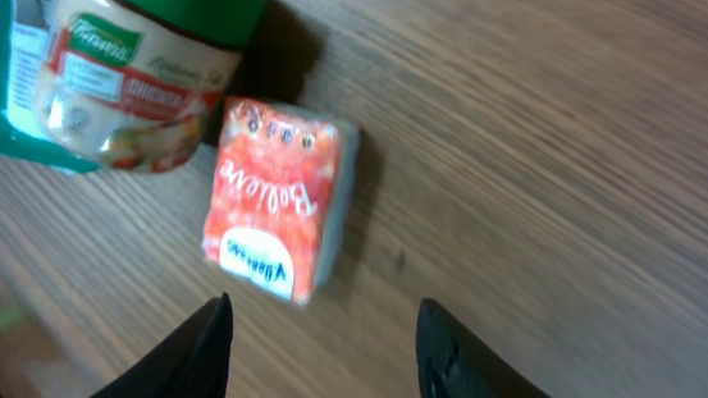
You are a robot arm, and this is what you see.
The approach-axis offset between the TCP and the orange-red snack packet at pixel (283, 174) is 7.1 cm.
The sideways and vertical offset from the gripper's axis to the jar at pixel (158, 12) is 5.4 cm to the left and 6.1 cm up.
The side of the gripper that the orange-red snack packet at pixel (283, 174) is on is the left.
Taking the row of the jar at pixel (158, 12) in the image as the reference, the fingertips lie below it.
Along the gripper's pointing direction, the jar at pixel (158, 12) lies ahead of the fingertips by 7.0 cm.
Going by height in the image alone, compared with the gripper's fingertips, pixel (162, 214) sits higher.
